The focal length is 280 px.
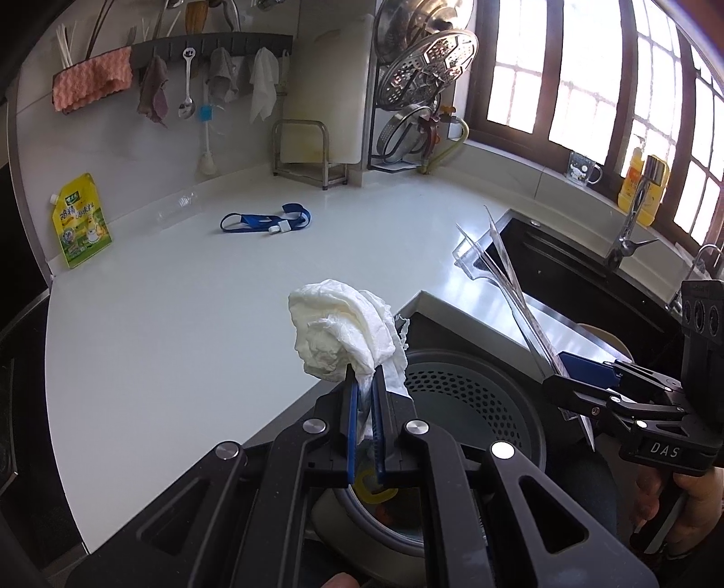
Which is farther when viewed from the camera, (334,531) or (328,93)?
(328,93)

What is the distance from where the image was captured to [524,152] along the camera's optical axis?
0.70 m

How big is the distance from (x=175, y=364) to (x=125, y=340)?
98 millimetres

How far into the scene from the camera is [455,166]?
0.78m

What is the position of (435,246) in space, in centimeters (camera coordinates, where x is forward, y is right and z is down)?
(45.2, 12.4, -9.5)

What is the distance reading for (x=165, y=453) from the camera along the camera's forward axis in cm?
16.4

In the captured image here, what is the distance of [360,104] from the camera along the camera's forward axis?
481mm

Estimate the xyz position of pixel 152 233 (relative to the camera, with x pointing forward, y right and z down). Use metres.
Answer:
(0.444, -0.438, -0.145)

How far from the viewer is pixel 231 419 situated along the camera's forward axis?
7.96 inches

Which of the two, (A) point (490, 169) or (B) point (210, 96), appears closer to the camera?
(B) point (210, 96)

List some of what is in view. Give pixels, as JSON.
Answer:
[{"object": "pale tiled wall", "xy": [113, 149]}]

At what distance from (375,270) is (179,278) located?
11.23 inches

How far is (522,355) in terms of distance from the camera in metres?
0.29

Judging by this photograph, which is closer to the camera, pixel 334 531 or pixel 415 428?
pixel 415 428

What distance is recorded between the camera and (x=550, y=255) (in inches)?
23.89

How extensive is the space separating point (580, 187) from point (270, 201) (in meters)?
0.84

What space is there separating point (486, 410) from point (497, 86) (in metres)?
1.01

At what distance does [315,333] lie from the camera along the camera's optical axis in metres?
0.12
